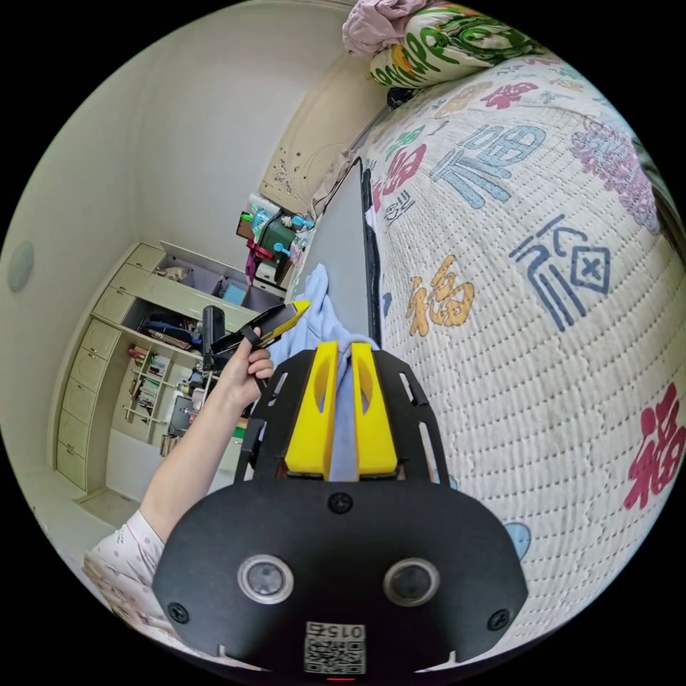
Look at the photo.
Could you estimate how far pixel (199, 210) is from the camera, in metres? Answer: 2.712 m
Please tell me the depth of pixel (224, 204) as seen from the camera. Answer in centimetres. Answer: 272.0 cm
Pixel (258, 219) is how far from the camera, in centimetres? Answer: 283.6 cm
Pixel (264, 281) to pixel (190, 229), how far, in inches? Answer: 83.7 in
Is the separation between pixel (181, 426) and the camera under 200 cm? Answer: nope
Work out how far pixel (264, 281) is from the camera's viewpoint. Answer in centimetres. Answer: 348.7 cm
